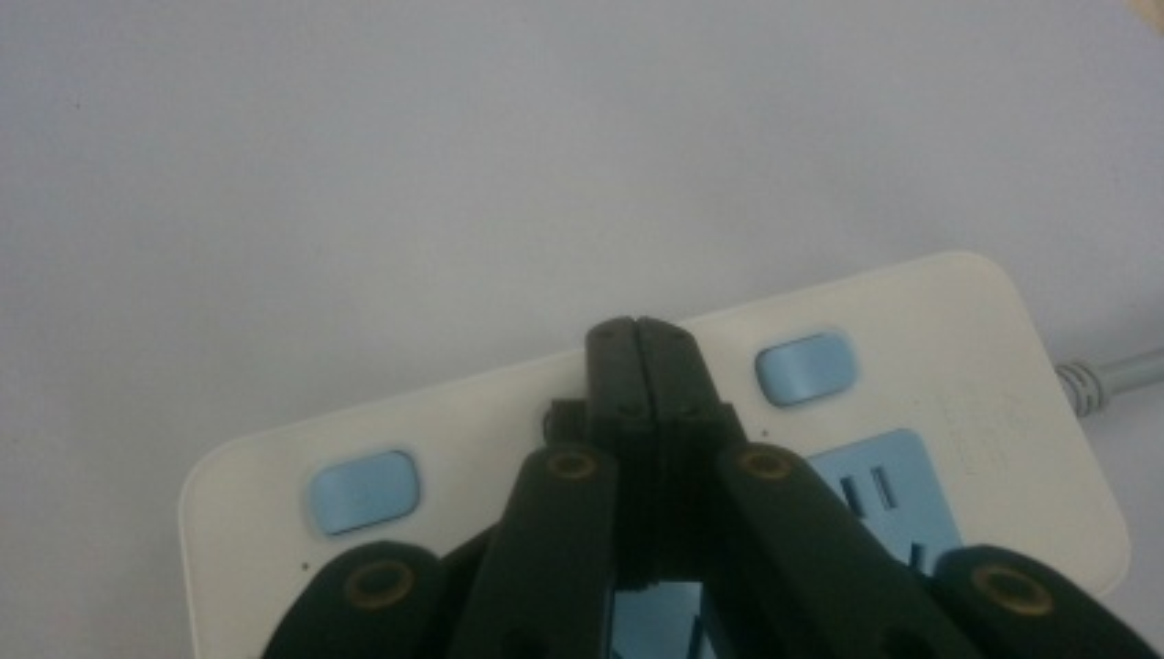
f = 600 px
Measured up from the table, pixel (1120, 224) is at 0.0 centimeters.
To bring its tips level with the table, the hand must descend 3.0 centimeters.
